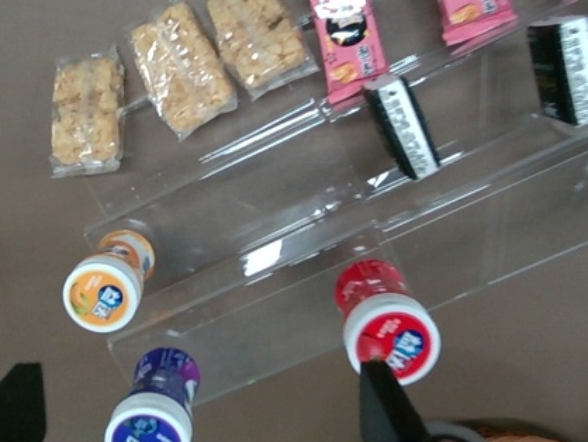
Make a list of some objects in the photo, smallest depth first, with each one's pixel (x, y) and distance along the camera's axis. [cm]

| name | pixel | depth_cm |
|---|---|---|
| black small box | [397, 114] | 38.2 |
| wrapped cereal bar | [182, 72] | 48.5 |
| wrapped cereal bar | [87, 93] | 49.6 |

